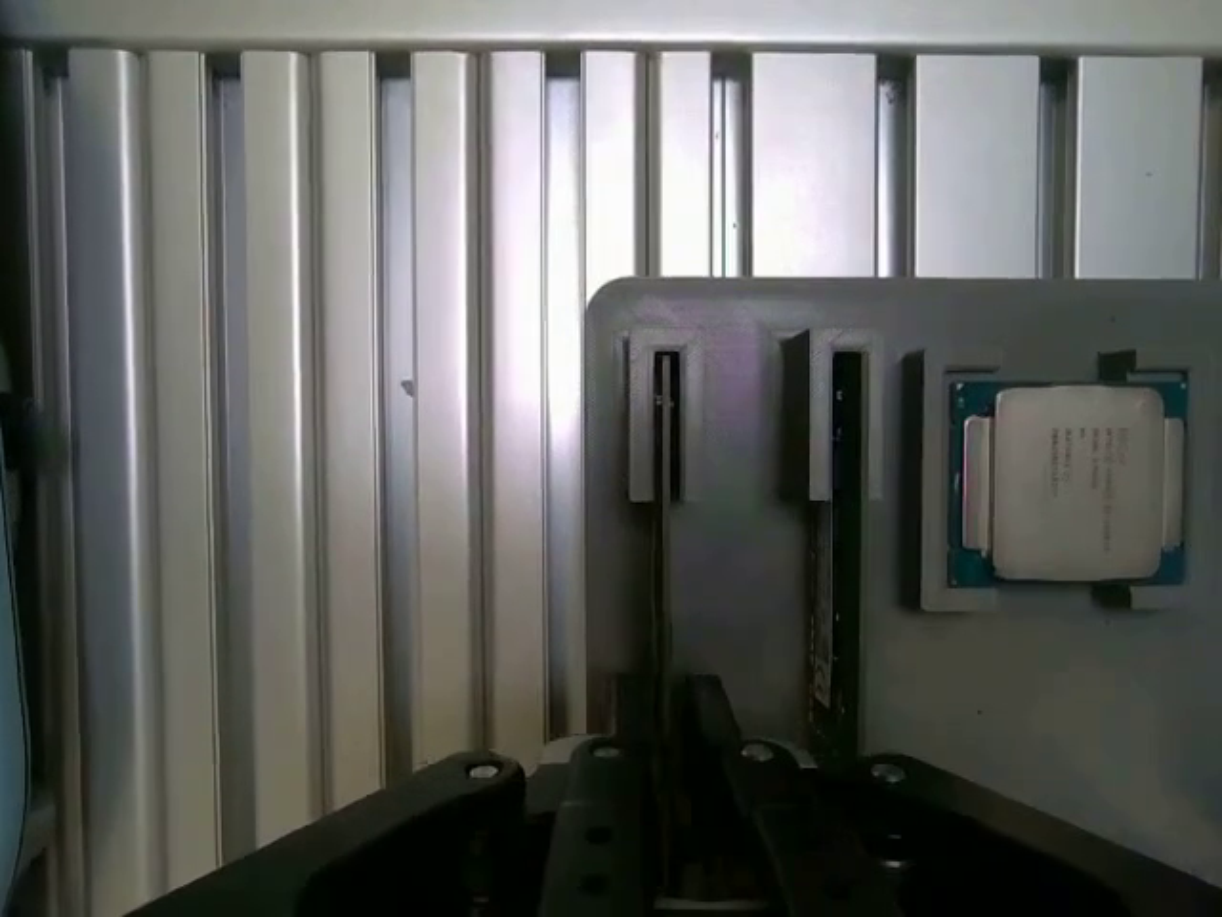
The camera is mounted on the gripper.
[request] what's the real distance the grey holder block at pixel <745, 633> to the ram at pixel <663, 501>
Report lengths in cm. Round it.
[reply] 4 cm.
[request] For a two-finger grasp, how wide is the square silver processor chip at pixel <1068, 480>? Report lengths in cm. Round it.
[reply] 4 cm.
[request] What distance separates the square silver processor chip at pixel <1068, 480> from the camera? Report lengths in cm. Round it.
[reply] 16 cm.
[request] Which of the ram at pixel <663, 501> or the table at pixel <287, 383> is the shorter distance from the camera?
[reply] The ram.
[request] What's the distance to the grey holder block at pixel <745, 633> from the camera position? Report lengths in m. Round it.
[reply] 0.17 m.
